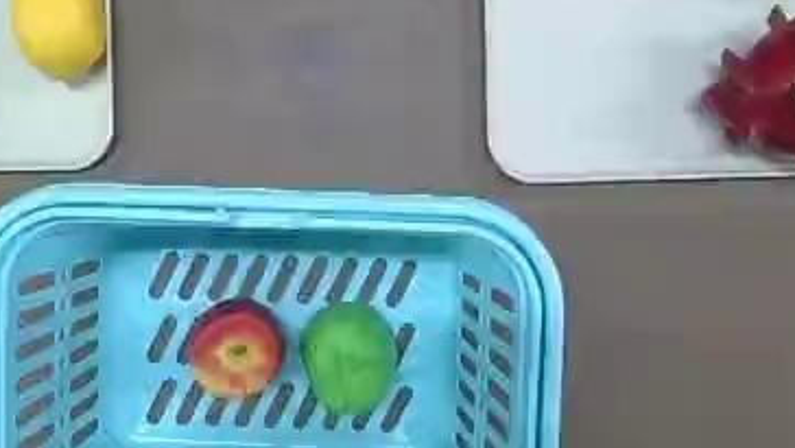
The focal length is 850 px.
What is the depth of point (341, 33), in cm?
61.3
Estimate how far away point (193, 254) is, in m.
0.623
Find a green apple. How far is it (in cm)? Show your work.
Position in the image: (348, 352)
Edge pixels: (349, 302), (349, 416)
Apparent size = 416 - 302 = 114 px
Real size ≈ 7.5 cm
Distance = focal length * real size / apparent size = 850 * 7.5 / 114 = 55.9 cm
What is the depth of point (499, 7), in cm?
61.0
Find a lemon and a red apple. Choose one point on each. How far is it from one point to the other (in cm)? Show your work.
Lemon: pixel (60, 12), depth ≈ 55.5 cm
Red apple: pixel (236, 346), depth ≈ 56.5 cm
Offset across the image ≈ 25.0 cm
Depth offset = 56.5 - 55.5 = 1.0 cm
Straight-line distance = sqrt(offset across the image^2 + depth offset^2) = sqrt(25.0^2 + 1.0^2) = 25.0 cm
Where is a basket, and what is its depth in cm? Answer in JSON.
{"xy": [5, 337], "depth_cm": 46.1}
